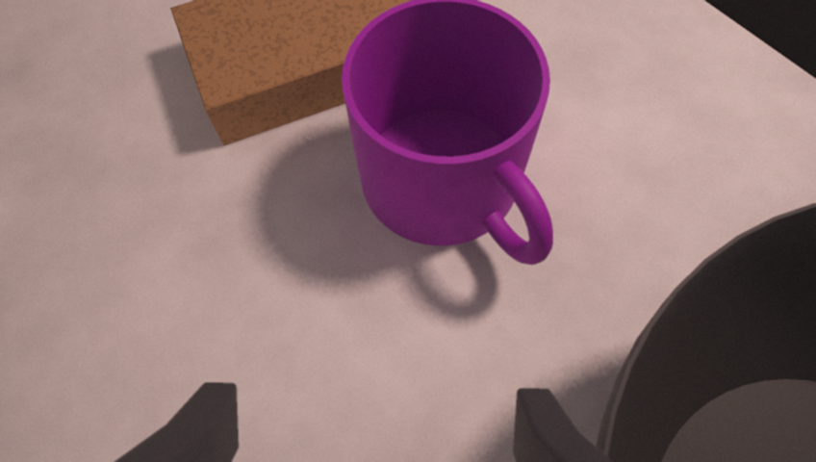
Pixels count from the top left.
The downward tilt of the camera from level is 65 degrees.
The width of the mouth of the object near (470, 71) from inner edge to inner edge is 7.8 cm.
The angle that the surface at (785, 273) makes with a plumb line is 24 degrees.
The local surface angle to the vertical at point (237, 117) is 0 degrees.
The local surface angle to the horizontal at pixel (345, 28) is 0 degrees.
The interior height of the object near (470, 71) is 7.8 cm.
